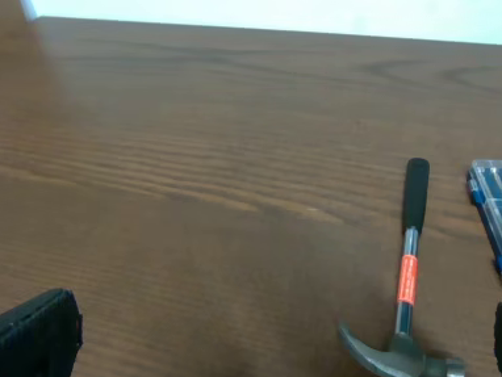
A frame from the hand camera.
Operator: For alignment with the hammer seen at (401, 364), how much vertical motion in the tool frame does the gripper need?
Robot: Estimate: 10.9 cm down.
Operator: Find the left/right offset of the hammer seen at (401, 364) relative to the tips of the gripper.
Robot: Roughly 5.6 cm to the right for the hammer seen at (401, 364).
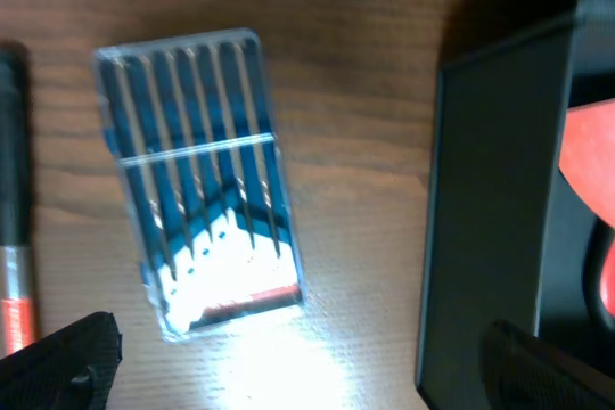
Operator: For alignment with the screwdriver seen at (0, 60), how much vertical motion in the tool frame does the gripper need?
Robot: Estimate: 6.0 cm up.
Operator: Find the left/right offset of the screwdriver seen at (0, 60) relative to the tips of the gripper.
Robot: Roughly 12.3 cm to the left for the screwdriver seen at (0, 60).
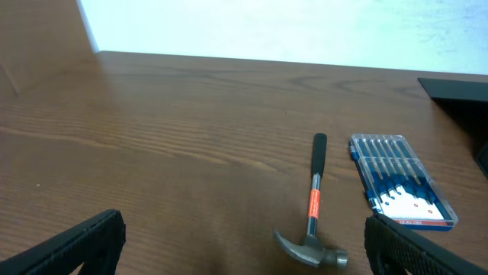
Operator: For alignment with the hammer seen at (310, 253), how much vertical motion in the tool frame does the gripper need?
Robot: Estimate: 10.9 cm down.
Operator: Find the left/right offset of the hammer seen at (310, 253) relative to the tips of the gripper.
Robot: Roughly 5.6 cm to the right for the hammer seen at (310, 253).
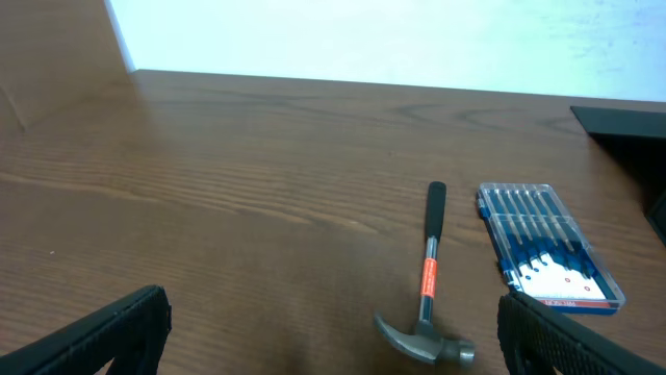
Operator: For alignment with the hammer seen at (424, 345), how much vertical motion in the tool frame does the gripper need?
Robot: Estimate: 10.9 cm down.
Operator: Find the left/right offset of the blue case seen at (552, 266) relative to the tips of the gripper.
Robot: Roughly 17.2 cm to the right for the blue case seen at (552, 266).
